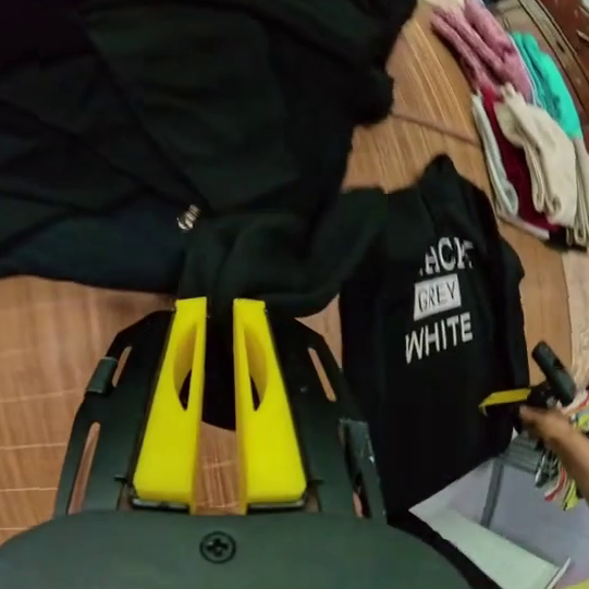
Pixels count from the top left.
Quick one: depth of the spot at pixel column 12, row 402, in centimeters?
The spot at pixel column 12, row 402 sits about 29.7 centimeters away.
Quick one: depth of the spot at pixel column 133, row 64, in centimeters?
The spot at pixel column 133, row 64 sits about 28.1 centimeters away.
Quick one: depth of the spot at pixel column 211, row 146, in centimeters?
The spot at pixel column 211, row 146 sits about 38.1 centimeters away.
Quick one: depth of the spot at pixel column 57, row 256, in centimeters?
The spot at pixel column 57, row 256 sits about 32.4 centimeters away.
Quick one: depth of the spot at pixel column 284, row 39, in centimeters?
The spot at pixel column 284, row 39 sits about 35.6 centimeters away.
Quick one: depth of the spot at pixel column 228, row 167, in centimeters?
The spot at pixel column 228, row 167 sits about 39.5 centimeters away.
